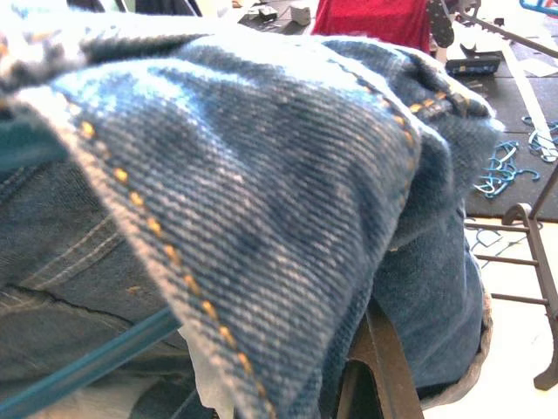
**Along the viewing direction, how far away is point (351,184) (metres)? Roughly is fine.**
About 0.06 metres

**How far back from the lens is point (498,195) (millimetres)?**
About 980 millimetres

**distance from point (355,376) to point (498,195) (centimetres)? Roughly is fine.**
About 109 centimetres

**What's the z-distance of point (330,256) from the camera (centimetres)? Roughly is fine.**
About 6 centimetres

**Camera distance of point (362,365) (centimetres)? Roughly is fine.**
About 7 centimetres

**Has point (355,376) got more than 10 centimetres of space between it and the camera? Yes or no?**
No

